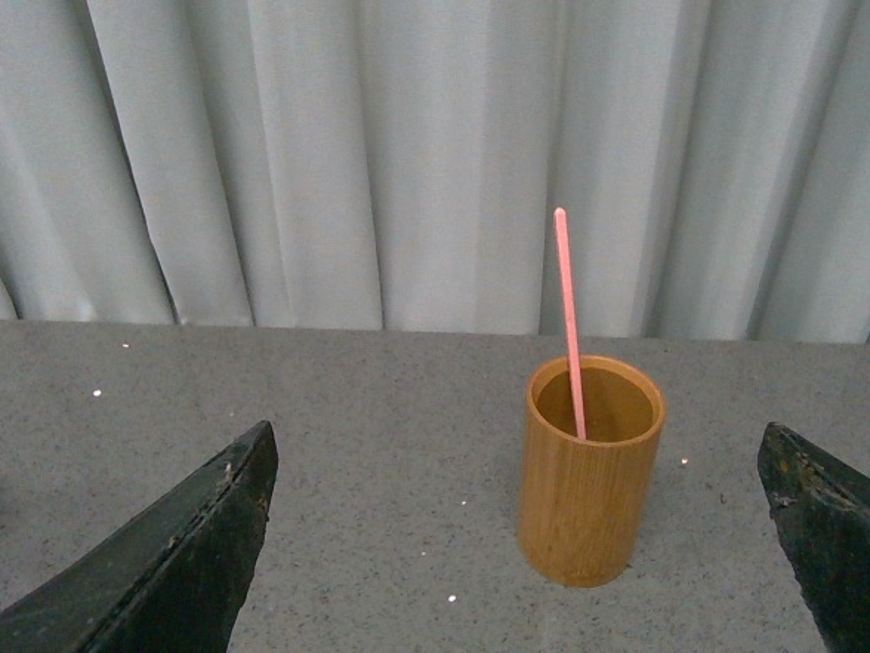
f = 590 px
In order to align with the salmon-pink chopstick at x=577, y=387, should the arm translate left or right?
right
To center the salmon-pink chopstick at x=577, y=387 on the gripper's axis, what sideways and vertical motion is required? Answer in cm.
6.6 cm right, then 15.9 cm down
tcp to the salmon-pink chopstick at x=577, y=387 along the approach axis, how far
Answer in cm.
21.8 cm
